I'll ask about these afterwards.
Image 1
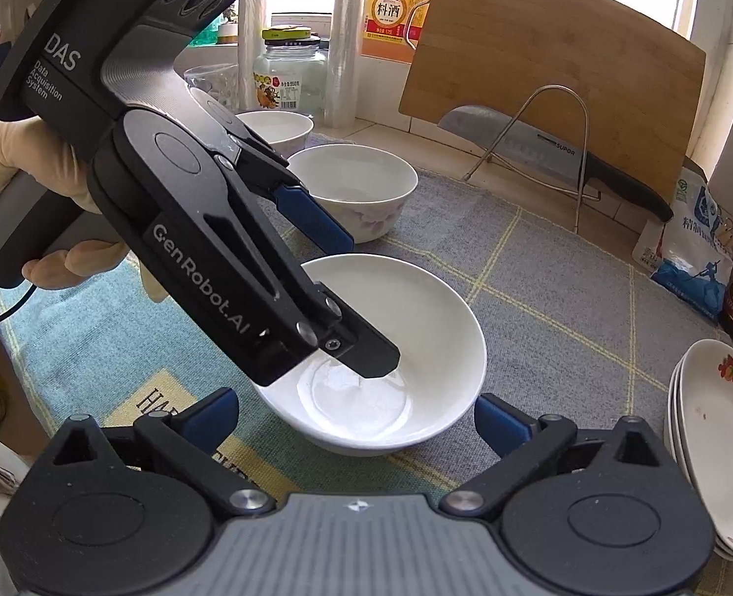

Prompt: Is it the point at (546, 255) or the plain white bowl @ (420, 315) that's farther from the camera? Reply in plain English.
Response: Depth comparison of the point at (546, 255) and the plain white bowl @ (420, 315): the farther is the point at (546, 255).

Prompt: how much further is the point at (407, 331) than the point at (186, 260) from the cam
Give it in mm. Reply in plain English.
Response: Along the optical axis, the point at (407, 331) is offset behind the point at (186, 260) by 110 mm.

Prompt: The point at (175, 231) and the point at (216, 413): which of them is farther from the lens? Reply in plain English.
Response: Of the point at (175, 231) and the point at (216, 413), the more distant from the viewpoint is the point at (216, 413).

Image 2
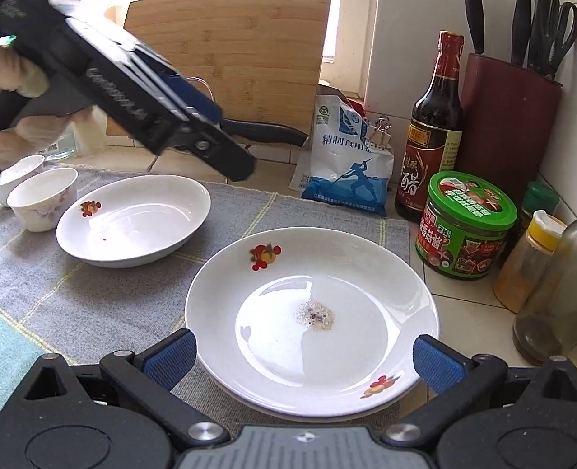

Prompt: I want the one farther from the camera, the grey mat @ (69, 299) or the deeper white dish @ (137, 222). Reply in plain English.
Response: Measured from the camera, the farther of the grey mat @ (69, 299) and the deeper white dish @ (137, 222) is the deeper white dish.

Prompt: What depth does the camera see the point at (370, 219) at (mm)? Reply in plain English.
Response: The point at (370, 219) sits 407 mm from the camera.

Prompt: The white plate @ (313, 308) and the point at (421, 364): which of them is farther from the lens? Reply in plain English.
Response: Between the white plate @ (313, 308) and the point at (421, 364), the more distant from the lens is the white plate @ (313, 308).

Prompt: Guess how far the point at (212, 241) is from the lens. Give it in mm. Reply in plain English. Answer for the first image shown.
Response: From the lens, the point at (212, 241) is about 76 mm away.

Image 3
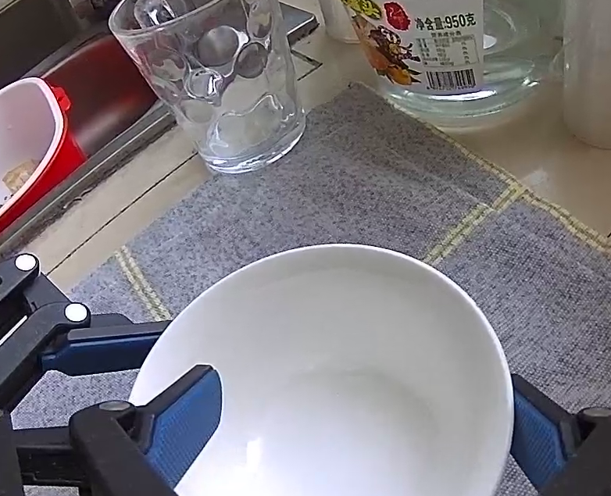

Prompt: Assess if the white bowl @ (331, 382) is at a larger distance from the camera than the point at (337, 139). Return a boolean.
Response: False

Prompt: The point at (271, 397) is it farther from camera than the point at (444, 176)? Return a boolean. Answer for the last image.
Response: False

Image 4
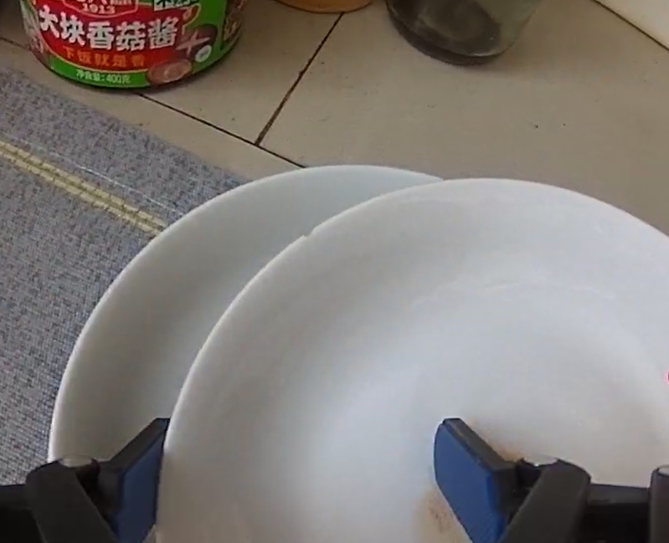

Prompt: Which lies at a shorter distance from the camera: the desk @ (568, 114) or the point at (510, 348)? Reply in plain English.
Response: Between the point at (510, 348) and the desk @ (568, 114), the nearer to the camera turns out to be the point at (510, 348).

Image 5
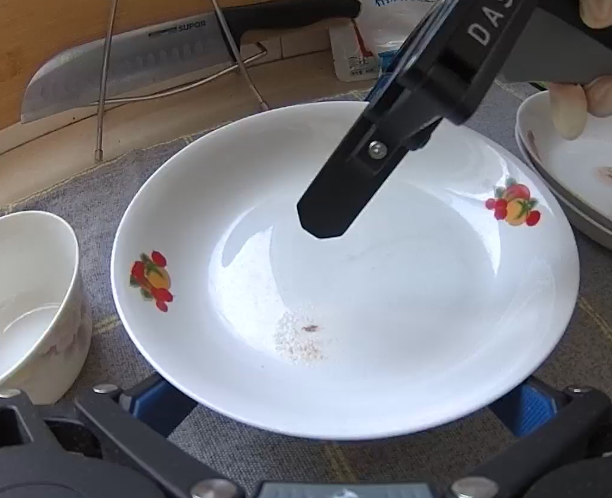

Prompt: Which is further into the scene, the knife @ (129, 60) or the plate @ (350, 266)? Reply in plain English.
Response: Out of the knife @ (129, 60) and the plate @ (350, 266), the one further from the camera is the knife.

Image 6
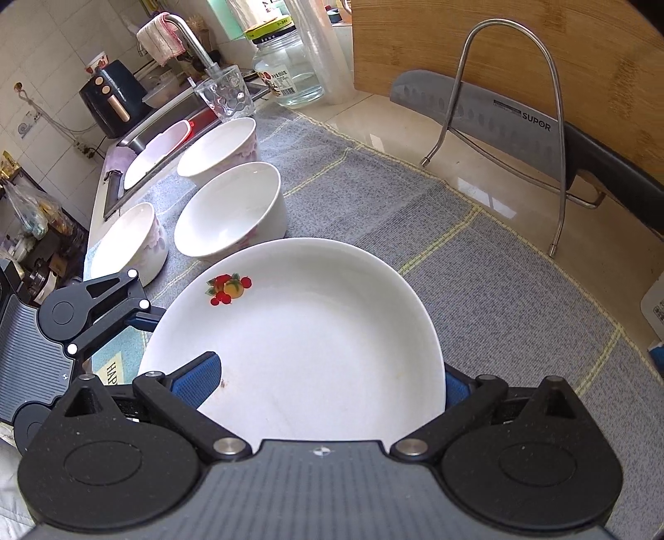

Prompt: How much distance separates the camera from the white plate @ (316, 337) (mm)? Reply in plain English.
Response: The depth at the white plate @ (316, 337) is 158 mm.

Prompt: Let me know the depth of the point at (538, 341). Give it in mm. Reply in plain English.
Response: The point at (538, 341) appears at a camera distance of 157 mm.

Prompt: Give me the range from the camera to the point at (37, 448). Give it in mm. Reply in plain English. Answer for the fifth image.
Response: The depth at the point at (37, 448) is 65 mm.

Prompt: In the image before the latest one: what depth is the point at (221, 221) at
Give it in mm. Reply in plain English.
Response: The image puts the point at (221, 221) at a depth of 196 mm.

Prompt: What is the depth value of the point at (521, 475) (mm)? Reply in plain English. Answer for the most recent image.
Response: Relative to the camera, the point at (521, 475) sits at a depth of 40 mm.

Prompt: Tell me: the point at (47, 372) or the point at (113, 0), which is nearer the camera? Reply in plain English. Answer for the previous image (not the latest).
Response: Weighing the point at (47, 372) against the point at (113, 0) for camera distance, the nearer is the point at (47, 372).

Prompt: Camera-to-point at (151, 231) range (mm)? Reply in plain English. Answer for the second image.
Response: The camera is separated from the point at (151, 231) by 357 mm.

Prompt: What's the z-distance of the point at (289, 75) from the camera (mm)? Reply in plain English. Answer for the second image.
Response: The camera is separated from the point at (289, 75) by 440 mm.

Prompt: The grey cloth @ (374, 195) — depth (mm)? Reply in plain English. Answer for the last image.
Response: Measured from the camera, the grey cloth @ (374, 195) is 267 mm away.

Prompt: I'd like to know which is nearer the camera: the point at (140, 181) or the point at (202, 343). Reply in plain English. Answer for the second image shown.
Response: Of the point at (140, 181) and the point at (202, 343), the one in front from the camera's view is the point at (202, 343).

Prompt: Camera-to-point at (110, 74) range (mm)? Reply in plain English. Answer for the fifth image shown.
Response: In camera coordinates, the point at (110, 74) has a depth of 307 mm.

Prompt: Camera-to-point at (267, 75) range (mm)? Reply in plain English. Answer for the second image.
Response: The depth at the point at (267, 75) is 445 mm.

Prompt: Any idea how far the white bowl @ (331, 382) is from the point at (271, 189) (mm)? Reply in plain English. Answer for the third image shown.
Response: The point at (271, 189) lies at a distance from the white bowl @ (331, 382) of about 140 mm.

